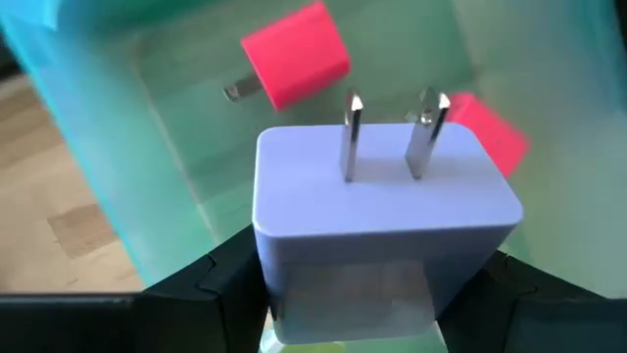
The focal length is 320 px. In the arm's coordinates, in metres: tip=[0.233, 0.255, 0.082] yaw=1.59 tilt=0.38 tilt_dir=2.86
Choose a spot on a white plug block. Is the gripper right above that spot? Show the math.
White plug block: at (375, 243)
Where the gripper would land: (344, 234)
Error right in the picture ~ -0.006 m (measured parallel to the ground, though from here the point appears right of the landing spot)
Error up in the picture ~ 0.007 m (measured parallel to the ground, though from here the point appears below the landing spot)
Picture right, in the arm's axes = (cos(yaw), sin(yaw)) = (cos(1.59), sin(1.59)) = (-0.019, 1.000)
Picture up, in the arm's axes = (-sin(yaw), cos(yaw)) = (-1.000, -0.019)
Move = error right * picture right + error up * picture up = -0.006 * (-0.019, 1.000) + 0.007 * (-1.000, -0.019) = (-0.007, -0.006) m
Target = tip + move = (0.233, 0.255) + (-0.007, -0.006) = (0.226, 0.249) m
Distance to move = sqrt((-0.007)**2 + (-0.006)**2) = 0.009 m
Lined up (within 0.02 m)? 0.009 < 0.02, so yes
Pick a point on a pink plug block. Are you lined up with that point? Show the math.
Pink plug block: at (295, 49)
Where the gripper would land: (344, 234)
Error right in the picture ~ -0.016 m
Error up in the picture ~ 0.077 m
Picture right, in the arm's axes = (cos(yaw), sin(yaw)) = (cos(1.59), sin(1.59)) = (-0.019, 1.000)
Picture up, in the arm's axes = (-sin(yaw), cos(yaw)) = (-1.000, -0.019)
Move = error right * picture right + error up * picture up = -0.016 * (-0.019, 1.000) + 0.077 * (-1.000, -0.019) = (-0.077, -0.017) m
Target = tip + move = (0.233, 0.255) + (-0.077, -0.017) = (0.156, 0.238) m
Distance to move = sqrt((-0.077)**2 + (-0.017)**2) = 0.079 m
Lined up (within 0.02 m)? 0.079 >= 0.02, so no
